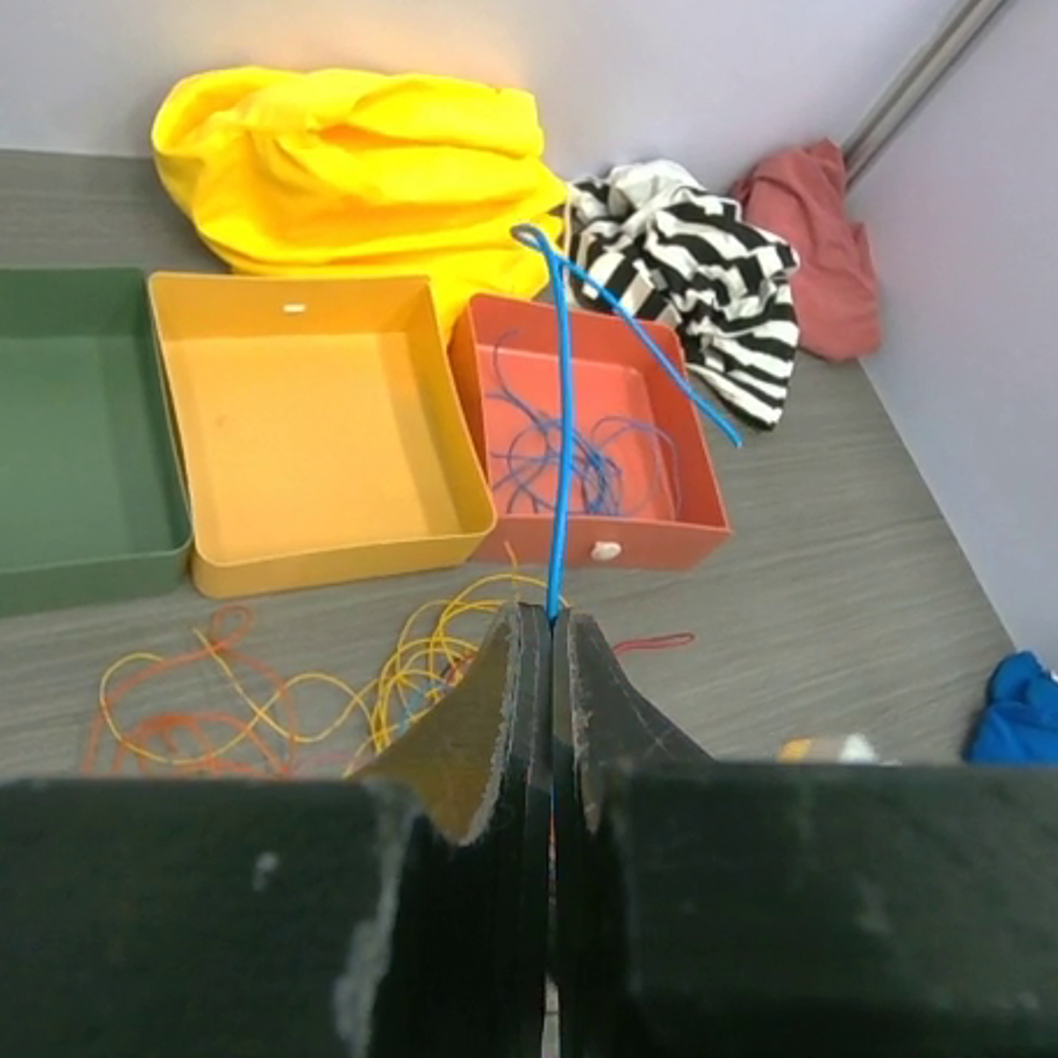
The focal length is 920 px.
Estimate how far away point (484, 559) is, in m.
0.636
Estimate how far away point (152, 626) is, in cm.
52.7
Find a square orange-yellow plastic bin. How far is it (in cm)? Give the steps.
Location: (331, 466)
Edge pixels: (302, 279), (349, 580)
Apparent size = √((349 − 302)² + (580 − 279)²) = 305 px
Physical size ≈ 20.7 cm
Distance = focal length × physical size ÷ apparent size = 920 × 20.7 ÷ 305 = 62.4 cm
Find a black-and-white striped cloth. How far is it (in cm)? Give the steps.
Location: (668, 245)
Edge pixels: (602, 176), (794, 360)
Apparent size = √((794 − 602)² + (360 − 176)²) = 266 px
Physical size ≈ 24.9 cm
Distance = focal length × physical size ÷ apparent size = 920 × 24.9 ÷ 266 = 86.1 cm
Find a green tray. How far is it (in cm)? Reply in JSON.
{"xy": [1, 466], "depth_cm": 53.5}
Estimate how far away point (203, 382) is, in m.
0.609
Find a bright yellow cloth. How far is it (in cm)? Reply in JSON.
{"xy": [331, 173], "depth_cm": 60.4}
